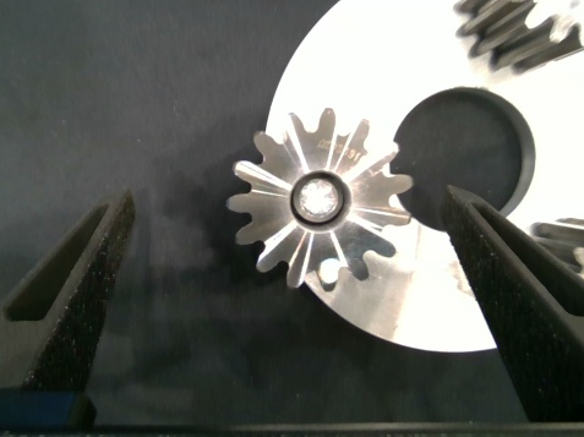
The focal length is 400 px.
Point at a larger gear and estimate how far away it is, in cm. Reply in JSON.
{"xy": [320, 208], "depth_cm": 10.7}
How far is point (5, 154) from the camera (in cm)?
14.9
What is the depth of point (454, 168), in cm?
14.2
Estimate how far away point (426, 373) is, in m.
0.151
